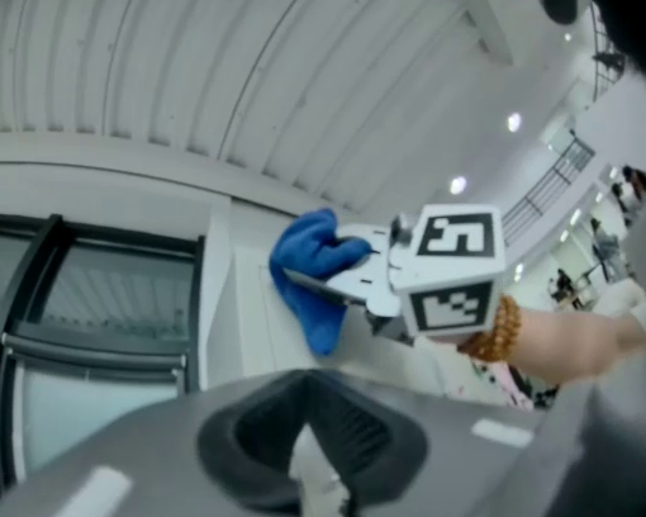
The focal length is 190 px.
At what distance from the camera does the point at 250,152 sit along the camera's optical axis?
1.070 m

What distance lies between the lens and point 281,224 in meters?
1.202

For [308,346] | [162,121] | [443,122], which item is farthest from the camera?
[443,122]

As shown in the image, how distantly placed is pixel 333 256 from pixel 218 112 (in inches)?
46.29

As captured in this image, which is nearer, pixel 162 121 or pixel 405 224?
pixel 405 224

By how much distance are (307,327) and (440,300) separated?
0.127 m

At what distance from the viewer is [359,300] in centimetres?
15.9

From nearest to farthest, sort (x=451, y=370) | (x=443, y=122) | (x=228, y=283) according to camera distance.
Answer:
(x=228, y=283) → (x=451, y=370) → (x=443, y=122)

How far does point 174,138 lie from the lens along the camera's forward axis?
0.817 m

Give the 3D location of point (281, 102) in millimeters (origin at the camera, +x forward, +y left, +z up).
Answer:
(901, 208, 881)

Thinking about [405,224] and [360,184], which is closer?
[405,224]

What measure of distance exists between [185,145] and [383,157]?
4.404 ft

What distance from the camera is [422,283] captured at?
0.106 m

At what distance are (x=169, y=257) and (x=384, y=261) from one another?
1258mm

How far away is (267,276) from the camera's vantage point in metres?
0.234

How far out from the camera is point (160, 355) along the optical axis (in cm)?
53.1

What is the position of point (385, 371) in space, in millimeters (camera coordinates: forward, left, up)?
(240, -92, -158)

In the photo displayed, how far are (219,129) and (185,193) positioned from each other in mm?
419

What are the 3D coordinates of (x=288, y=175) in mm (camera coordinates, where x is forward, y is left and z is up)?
(1277, 234, 585)

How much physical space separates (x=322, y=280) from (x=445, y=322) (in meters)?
0.106

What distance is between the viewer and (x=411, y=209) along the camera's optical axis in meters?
1.444

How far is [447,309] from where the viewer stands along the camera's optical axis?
4.34 inches

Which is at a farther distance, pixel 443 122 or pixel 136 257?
pixel 443 122
